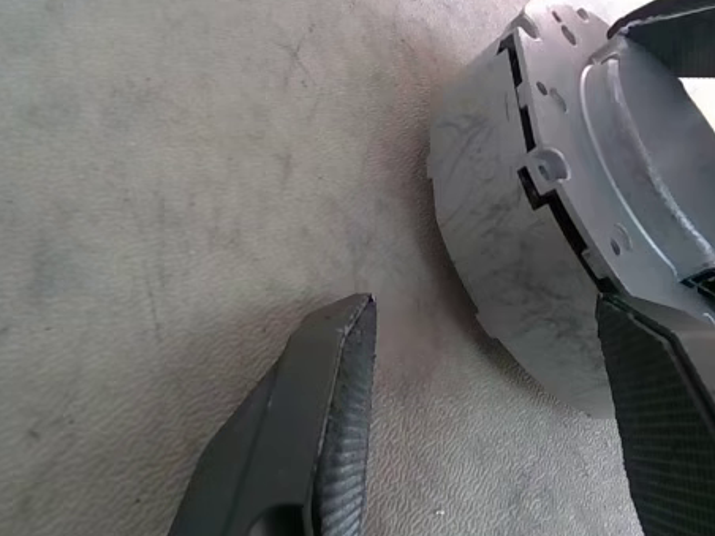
Order the spot at (204, 27) and the spot at (13, 413) by distance to the camera: which is closest?
the spot at (13, 413)
What's the camera depth reading for the spot at (513, 492)?
0.123 m
Measure the straight-line distance from the spot at (13, 413) to the spot at (29, 40).
0.058 m
How far does the spot at (215, 331) lie from the point of view of this shot?
0.096 m
